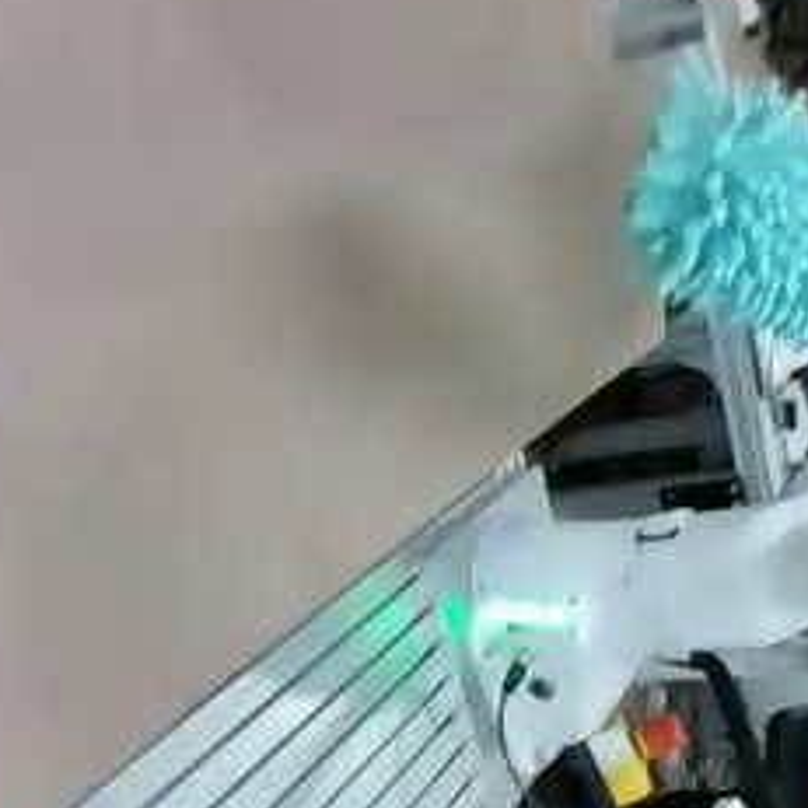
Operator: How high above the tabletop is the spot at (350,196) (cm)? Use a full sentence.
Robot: The spot at (350,196) is 0.0 centimeters above the tabletop.
